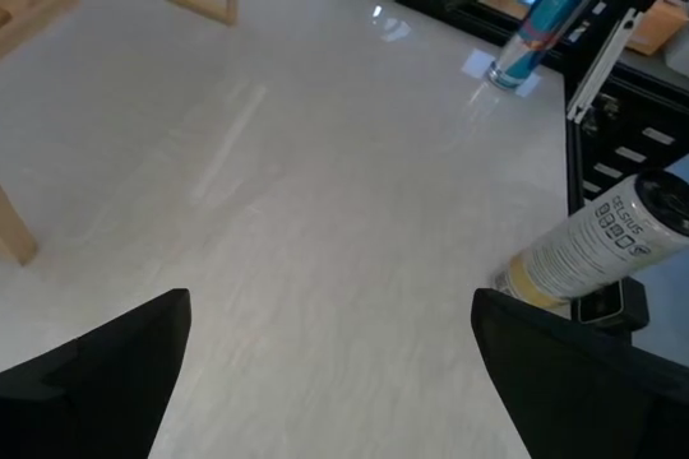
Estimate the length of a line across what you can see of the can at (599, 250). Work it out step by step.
Physical span ≈ 5.7 cm
Edge pixels: (580, 209), (614, 281)
Apparent span = √((614 − 580)² + (281 − 209)²) = 80 px
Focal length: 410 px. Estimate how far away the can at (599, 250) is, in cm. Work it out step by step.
Depth = focal length × physical span ÷ apparent span = 410 × 5.7 ÷ 80 = 29.2 cm
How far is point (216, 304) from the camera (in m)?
0.328
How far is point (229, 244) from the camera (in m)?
0.357
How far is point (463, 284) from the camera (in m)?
0.388
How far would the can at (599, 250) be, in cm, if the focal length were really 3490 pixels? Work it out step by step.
Depth = focal length × physical span ÷ apparent span = 3490 × 5.7 ÷ 80 = 248.7 cm
